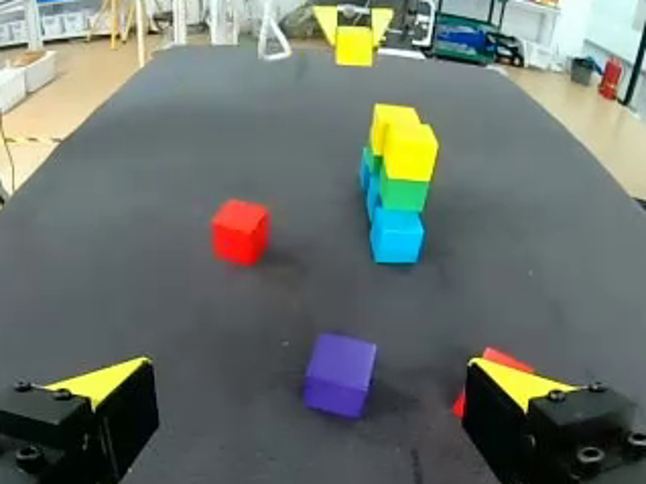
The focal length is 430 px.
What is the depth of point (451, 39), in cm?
386.6
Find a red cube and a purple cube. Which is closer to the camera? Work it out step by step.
Red cube: pixel (242, 220), depth: about 28.2 cm
Purple cube: pixel (338, 381), depth: about 18.9 cm
Comparison: 18.9 < 28.2
Closer to the camera: purple cube
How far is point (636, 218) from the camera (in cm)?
37.2
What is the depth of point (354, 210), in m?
0.351
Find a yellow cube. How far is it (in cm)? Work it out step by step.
Location: (409, 143)
Edge pixels: (411, 125), (411, 179)
Apparent span = 179 - 125 = 54 px
True span: about 3.7 cm
Depth = focal length * true span / apparent span = 430 * 3.7 / 54 = 29.5 cm
